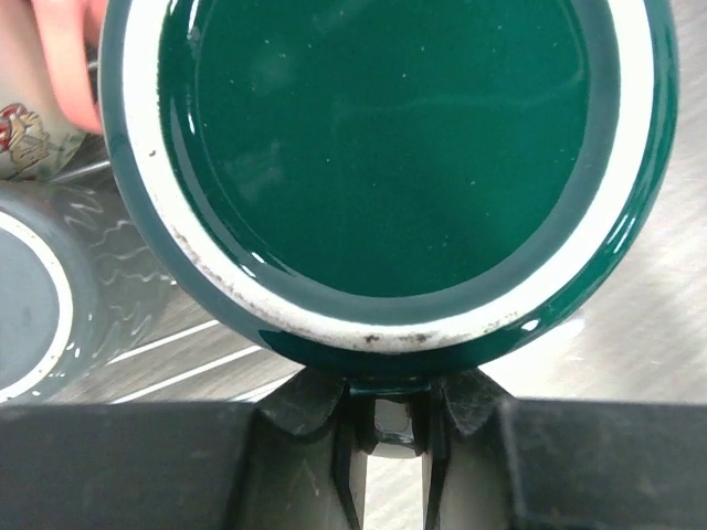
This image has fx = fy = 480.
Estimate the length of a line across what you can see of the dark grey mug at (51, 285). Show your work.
Real size ≈ 8.0 cm
Edge pixels: (51, 184), (51, 394)
Size in pixels = 394 − 184 = 210 px
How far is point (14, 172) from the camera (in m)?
0.196
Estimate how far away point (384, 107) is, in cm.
9.4
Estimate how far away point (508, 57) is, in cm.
9.1
